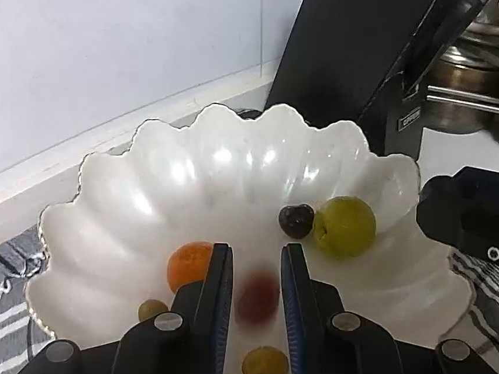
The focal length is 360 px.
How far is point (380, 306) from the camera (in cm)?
22.8
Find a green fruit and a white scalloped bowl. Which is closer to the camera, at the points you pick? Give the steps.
Green fruit: at (343, 228), depth ≈ 24.7 cm
White scalloped bowl: at (216, 180), depth ≈ 31.9 cm
Depths: 24.7 < 31.9
Closer to the camera: green fruit
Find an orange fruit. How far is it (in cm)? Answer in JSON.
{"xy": [187, 265], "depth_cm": 22.5}
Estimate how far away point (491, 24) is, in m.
0.33
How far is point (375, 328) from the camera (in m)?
0.07
